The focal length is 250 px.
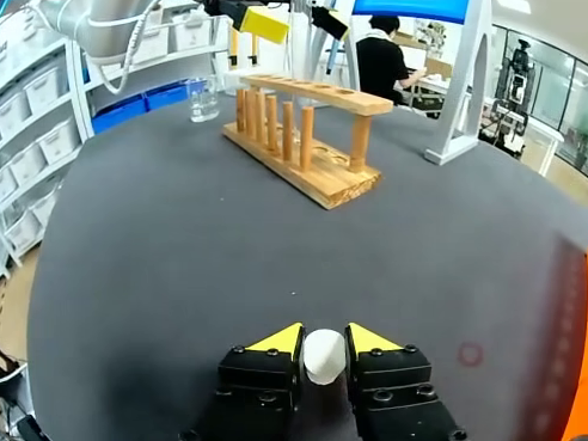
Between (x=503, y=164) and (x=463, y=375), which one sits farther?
(x=503, y=164)

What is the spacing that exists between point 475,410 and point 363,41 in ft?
5.97

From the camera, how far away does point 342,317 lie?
0.438 feet

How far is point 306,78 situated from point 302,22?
2.59 metres

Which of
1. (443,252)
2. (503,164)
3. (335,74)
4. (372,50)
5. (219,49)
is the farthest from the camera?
(335,74)

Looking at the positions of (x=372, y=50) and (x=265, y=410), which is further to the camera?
(x=372, y=50)

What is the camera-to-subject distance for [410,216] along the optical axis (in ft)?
0.65

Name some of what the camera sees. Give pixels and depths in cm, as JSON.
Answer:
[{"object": "white stopper", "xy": [322, 359], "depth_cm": 9.2}]

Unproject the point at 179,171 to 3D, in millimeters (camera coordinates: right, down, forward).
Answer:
(-139, -60, 280)

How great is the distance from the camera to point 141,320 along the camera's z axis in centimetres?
13.3

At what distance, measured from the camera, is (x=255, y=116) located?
288 millimetres

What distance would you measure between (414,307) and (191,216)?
0.19 m

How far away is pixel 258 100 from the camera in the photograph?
0.26 metres

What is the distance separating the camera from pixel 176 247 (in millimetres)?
183

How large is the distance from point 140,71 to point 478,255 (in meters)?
2.50

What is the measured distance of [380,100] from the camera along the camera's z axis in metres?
0.18

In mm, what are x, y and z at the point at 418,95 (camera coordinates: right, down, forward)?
(1562, -1676, 2705)

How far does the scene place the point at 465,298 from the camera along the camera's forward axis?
0.13 m
